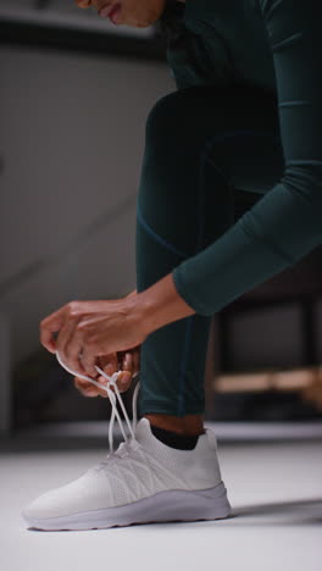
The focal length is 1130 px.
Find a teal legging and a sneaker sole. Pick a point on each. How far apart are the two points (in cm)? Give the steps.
Teal legging: at (195, 212), depth: about 152.1 cm
Sneaker sole: at (146, 511), depth: about 150.5 cm
Gap in the image plane: about 40.4 cm
Depth gap = 152.1 - 150.5 = 1.6 cm
Straight-line distance = sqrt(gap in the image plane^2 + depth gap^2) = sqrt(40.4^2 + 1.6^2) = 40.4 cm
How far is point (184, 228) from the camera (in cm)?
151.0
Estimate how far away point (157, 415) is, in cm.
150.2
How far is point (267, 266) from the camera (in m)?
1.297
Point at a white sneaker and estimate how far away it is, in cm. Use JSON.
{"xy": [137, 483], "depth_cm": 149.7}
